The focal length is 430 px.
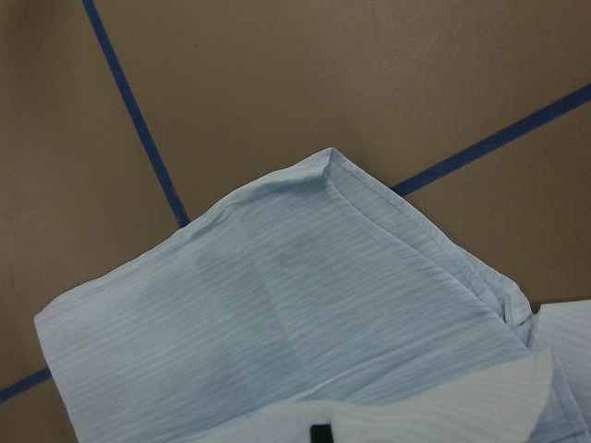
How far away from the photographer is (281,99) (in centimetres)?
33.2

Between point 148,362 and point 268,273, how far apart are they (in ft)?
0.401

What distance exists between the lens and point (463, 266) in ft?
0.939

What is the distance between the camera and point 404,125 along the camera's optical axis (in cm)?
30.3

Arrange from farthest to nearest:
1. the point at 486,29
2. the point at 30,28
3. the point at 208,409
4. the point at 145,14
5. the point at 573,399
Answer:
the point at 30,28, the point at 145,14, the point at 208,409, the point at 486,29, the point at 573,399

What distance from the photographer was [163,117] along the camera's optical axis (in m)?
0.358

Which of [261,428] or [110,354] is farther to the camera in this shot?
[110,354]

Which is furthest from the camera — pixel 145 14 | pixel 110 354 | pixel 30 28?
pixel 30 28

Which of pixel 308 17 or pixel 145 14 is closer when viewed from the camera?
pixel 308 17

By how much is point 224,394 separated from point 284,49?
270mm

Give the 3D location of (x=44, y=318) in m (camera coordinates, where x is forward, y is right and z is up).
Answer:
(0.364, -0.215, -0.085)

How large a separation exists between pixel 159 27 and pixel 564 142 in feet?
1.071

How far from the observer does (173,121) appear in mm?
355

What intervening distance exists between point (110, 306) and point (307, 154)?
202mm

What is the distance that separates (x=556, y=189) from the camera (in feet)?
0.903

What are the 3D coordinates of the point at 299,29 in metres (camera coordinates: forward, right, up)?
(0.333, 0.002, 0.149)

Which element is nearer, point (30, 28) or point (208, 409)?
point (208, 409)

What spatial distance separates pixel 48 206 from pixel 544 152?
397mm

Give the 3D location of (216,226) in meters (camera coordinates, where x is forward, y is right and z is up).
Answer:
(0.334, -0.063, -0.005)

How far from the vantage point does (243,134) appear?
0.338 m

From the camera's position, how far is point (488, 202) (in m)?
0.285

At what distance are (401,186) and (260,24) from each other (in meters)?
0.173

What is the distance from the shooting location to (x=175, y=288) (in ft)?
1.106
